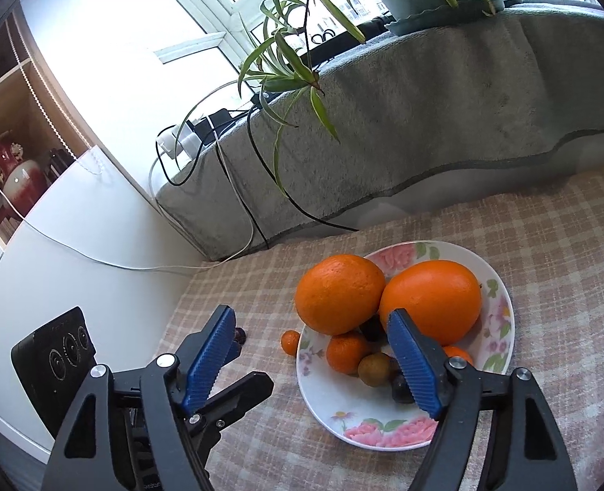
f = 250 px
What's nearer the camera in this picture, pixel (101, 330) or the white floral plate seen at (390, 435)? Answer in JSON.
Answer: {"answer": "white floral plate seen at (390, 435)"}
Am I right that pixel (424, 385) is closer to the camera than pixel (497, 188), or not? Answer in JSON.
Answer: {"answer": true}
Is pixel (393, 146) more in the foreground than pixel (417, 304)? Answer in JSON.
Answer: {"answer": false}
